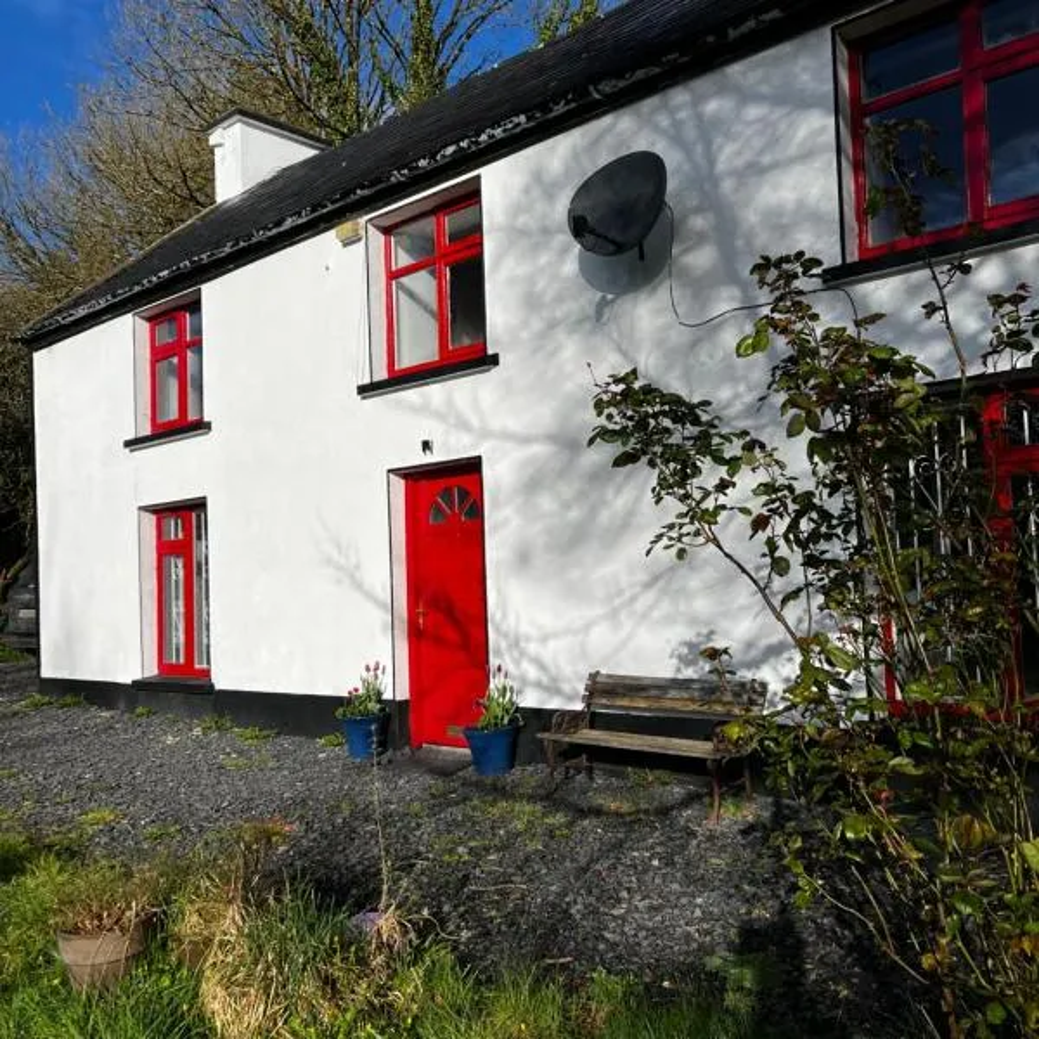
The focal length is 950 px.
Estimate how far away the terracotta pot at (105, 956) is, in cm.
357.0
